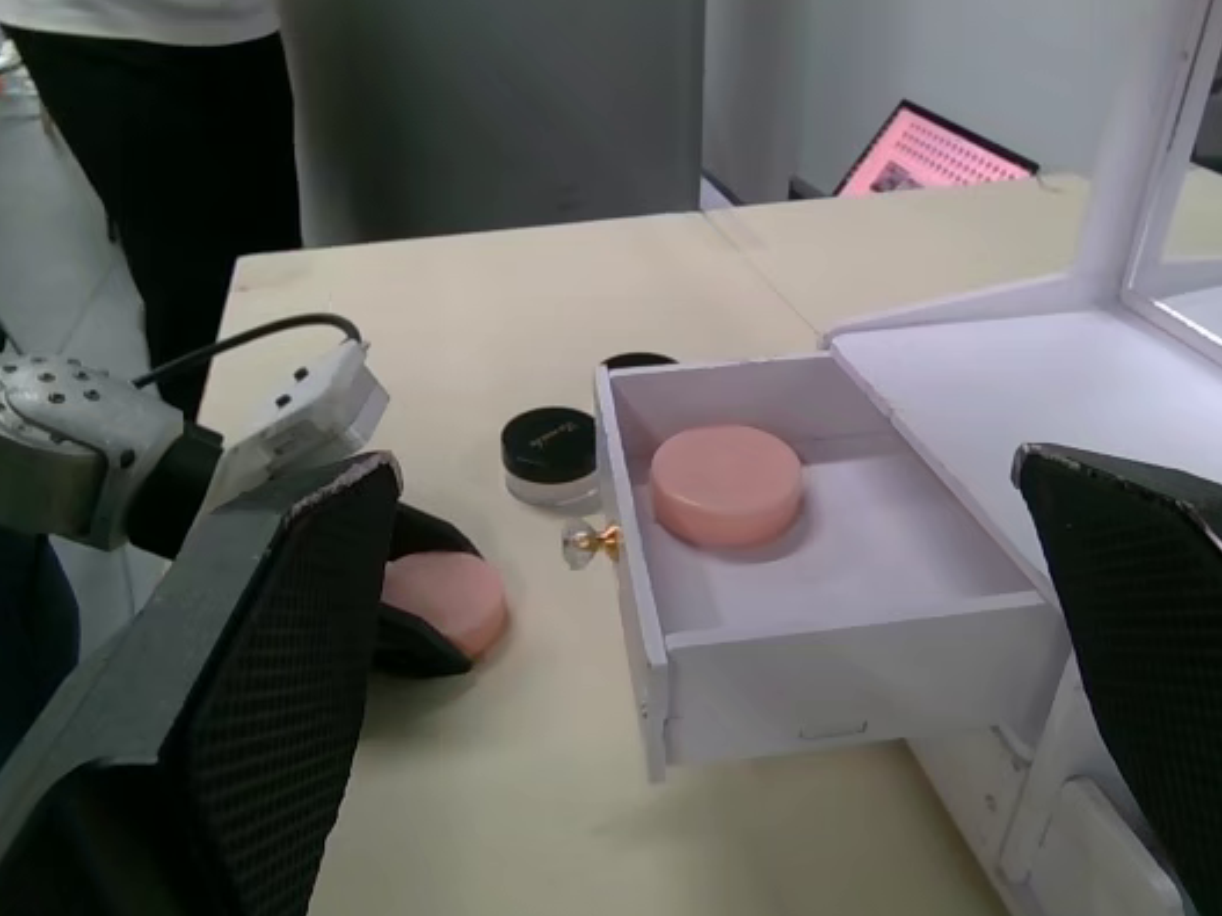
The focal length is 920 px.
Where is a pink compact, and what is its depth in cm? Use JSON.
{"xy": [724, 483], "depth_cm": 30.7}
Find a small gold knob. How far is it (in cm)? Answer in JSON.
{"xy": [585, 541], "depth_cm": 27.7}
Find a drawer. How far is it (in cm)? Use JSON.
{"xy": [884, 622], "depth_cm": 21.6}
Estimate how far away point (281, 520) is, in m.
0.075
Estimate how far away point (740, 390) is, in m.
0.330
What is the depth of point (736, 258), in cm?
70.5
